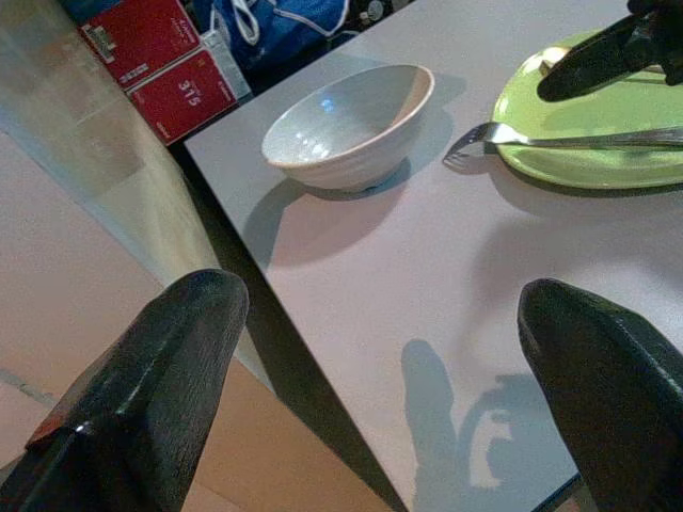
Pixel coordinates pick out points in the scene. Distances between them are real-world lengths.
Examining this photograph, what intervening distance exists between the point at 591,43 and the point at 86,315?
0.313 metres

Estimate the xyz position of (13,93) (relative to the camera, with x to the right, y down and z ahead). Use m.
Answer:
(-0.165, -0.081, 0.213)

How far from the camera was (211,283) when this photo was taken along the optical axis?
87 mm

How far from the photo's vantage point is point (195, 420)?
0.076 m

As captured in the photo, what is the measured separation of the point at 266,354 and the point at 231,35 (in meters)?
0.604

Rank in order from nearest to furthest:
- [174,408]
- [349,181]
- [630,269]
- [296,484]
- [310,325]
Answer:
[174,408], [630,269], [310,325], [349,181], [296,484]

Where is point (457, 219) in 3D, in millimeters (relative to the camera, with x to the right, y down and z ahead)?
(81, -27, 316)

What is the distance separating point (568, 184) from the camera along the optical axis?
283 millimetres

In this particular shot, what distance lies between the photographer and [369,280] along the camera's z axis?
12.10 inches

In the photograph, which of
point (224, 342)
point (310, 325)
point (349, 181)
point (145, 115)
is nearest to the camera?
point (224, 342)

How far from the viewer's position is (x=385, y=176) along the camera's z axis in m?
0.369

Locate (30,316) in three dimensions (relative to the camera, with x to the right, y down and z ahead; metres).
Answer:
(-0.158, 0.030, 0.216)

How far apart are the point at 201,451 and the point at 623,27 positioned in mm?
279

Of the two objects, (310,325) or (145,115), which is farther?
(145,115)

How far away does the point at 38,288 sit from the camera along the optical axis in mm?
211

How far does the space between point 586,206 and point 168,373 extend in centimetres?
28.2

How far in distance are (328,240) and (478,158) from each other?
141mm

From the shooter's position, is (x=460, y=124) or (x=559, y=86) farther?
(x=460, y=124)

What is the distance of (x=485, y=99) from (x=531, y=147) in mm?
114

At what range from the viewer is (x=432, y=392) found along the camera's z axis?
0.230 metres

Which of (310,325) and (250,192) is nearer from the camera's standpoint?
(310,325)

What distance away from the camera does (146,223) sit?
289mm

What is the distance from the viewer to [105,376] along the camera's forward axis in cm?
6.1
